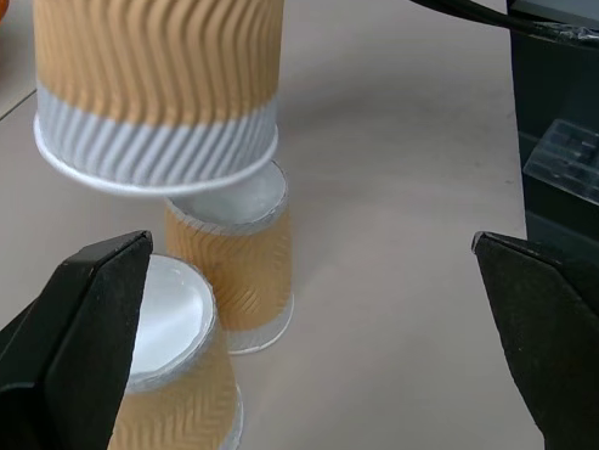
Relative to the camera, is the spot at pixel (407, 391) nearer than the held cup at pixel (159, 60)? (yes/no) No
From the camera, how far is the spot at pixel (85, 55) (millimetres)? 116 millimetres
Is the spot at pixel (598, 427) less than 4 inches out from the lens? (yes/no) Yes
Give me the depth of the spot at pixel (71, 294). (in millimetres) 69 millimetres
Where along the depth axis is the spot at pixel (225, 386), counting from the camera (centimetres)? 19.5 centimetres
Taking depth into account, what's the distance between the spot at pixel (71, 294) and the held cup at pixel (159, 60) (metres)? 0.070 metres
